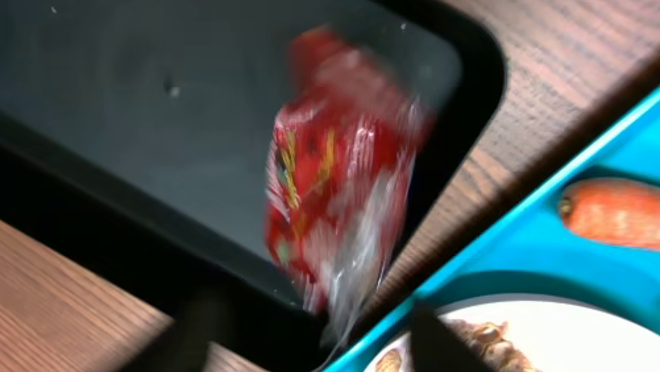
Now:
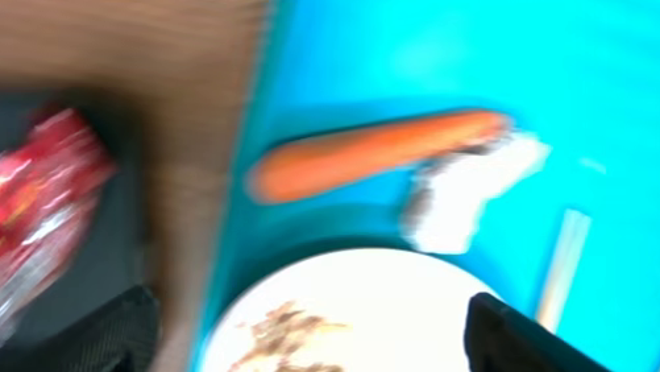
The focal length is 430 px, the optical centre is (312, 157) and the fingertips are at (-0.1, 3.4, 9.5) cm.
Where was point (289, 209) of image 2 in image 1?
[577, 243]
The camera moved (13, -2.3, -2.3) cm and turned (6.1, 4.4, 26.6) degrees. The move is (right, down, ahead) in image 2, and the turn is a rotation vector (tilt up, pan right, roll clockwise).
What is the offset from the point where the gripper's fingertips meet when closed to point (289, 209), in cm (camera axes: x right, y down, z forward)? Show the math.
In image 1: (577, 243)
Lens distortion: small
Corrected for the turn = (577, 243) rotated by (-6.1, -4.4, -26.6) degrees = (557, 167)
Disparity in x = 557 − 289 = 268 px
Pixels from centre = 557 − 312 = 245 px
Depth = (focal length × move right − pixels from centre × move ahead) / disparity = (430 × 13 − 245 × (-2.3)) / 268 = (5590 − (-563.5)) / 268 = 6153.5 / 268 = 23.0 cm
Right of the camera = (x − centre x) × depth / focal length = (289 − 312) × 23.0 / 430 = -1.2 cm
Down from the camera = (y − centre y) × depth / focal length = (209 − 157) × 23.0 / 430 = 2.8 cm
From the fingertips = (right, down, depth) − fingertips = (-1.2, 2.8, 23.0) − (-0.1, 3.4, 9.5) = (-1.1, -0.6, 13.5) cm
Between the fingers? no
